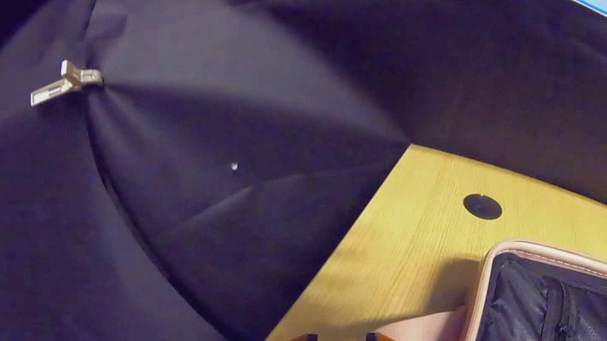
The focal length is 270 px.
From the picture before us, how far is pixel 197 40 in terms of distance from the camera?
311 mm

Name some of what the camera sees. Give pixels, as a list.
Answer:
- open suitcase (563, 337)

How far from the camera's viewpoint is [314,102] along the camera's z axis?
39.8 centimetres

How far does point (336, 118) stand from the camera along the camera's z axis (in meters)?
0.412

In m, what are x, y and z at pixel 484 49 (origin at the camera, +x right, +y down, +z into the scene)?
(0.211, -0.187, 0.249)

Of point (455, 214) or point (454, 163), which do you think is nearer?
point (455, 214)

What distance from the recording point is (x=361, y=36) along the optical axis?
331mm

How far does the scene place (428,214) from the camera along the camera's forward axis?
0.224m

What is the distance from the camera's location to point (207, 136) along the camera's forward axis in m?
0.370

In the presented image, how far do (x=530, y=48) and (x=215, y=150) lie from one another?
17.70 inches

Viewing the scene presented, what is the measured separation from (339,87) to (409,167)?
0.183 metres

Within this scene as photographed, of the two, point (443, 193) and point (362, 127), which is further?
point (362, 127)

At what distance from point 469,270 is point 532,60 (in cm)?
29.5

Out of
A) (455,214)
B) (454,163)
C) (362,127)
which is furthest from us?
(362,127)

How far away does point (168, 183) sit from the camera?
359 mm

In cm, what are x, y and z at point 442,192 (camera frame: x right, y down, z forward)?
(14.4, 2.2, 25.2)

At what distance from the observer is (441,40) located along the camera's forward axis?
27.7 centimetres

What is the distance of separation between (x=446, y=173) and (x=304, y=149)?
0.223 m
